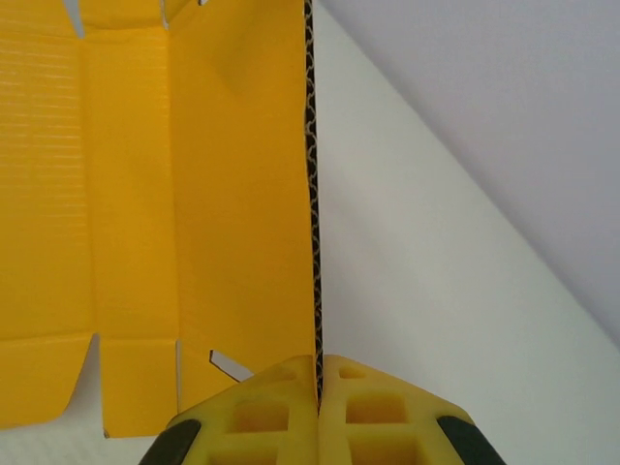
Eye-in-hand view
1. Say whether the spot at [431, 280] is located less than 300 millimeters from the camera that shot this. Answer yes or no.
No.
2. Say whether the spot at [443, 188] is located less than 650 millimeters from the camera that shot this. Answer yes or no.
Yes.
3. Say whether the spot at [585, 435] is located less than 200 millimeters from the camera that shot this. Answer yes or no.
No.
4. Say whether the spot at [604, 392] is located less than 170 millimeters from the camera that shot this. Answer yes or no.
No.
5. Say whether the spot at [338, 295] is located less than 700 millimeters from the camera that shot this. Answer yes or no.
Yes.
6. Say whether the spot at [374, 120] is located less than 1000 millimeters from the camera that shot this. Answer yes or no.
Yes.
